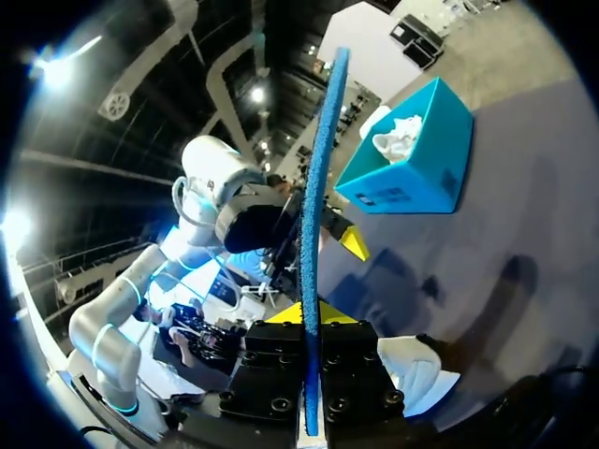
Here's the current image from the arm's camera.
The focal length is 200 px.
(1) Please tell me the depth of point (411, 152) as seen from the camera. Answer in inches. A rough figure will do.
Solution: Looks like 10in.
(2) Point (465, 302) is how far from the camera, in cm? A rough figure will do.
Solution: Approximately 19cm.
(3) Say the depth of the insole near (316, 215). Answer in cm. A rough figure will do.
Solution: 8cm.
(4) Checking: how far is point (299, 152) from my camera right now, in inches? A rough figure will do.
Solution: 276in.
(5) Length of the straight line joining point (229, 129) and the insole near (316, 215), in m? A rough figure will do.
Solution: Roughly 7.55m in a straight line.
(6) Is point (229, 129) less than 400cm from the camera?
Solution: No.
